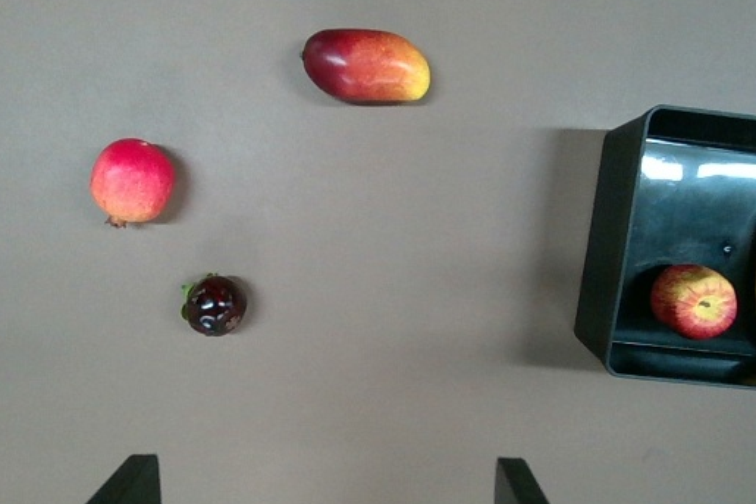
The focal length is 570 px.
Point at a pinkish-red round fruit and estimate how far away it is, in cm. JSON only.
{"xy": [131, 177], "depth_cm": 51.5}
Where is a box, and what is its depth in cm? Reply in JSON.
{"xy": [696, 181], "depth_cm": 59.0}
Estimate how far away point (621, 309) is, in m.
0.608
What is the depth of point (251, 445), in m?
0.625
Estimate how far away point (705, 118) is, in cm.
50.0
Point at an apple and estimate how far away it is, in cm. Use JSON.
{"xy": [692, 299], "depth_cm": 53.8}
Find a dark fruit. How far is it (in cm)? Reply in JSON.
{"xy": [216, 301], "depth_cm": 55.5}
